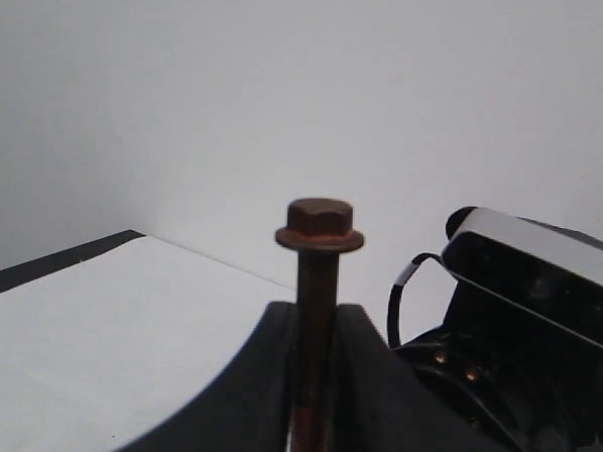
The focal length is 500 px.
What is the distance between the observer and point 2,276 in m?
0.579

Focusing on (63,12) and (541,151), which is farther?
(63,12)

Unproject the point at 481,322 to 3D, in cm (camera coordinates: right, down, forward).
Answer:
(7.3, 3.9, 20.4)

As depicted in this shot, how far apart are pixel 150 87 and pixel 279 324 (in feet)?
2.238

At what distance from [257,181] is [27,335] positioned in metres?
0.345

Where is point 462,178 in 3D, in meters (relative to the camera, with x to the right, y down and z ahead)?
(0.202, -0.060, 0.623)

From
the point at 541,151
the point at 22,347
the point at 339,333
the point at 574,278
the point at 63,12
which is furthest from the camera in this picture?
the point at 63,12

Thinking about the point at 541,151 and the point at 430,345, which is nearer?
the point at 430,345

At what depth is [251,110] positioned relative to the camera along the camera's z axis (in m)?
0.682

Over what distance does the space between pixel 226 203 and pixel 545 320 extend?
1.955 feet

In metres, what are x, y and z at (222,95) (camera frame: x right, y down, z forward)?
(-0.110, -0.181, 0.687)

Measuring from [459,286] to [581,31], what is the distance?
0.472m

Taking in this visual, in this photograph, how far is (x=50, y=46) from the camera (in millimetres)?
737

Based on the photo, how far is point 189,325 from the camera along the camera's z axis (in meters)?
0.584

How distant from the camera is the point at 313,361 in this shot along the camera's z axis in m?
0.119

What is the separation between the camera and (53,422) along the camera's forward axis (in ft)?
1.304

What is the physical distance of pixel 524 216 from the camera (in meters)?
0.616

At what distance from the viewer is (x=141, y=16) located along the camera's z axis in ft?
2.241

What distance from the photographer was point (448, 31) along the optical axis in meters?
0.577

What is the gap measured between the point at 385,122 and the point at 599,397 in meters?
0.476

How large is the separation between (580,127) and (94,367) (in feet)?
1.882

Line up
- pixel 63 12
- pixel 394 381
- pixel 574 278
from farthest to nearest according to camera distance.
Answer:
pixel 63 12 > pixel 574 278 > pixel 394 381

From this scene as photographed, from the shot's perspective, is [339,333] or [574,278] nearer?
[339,333]
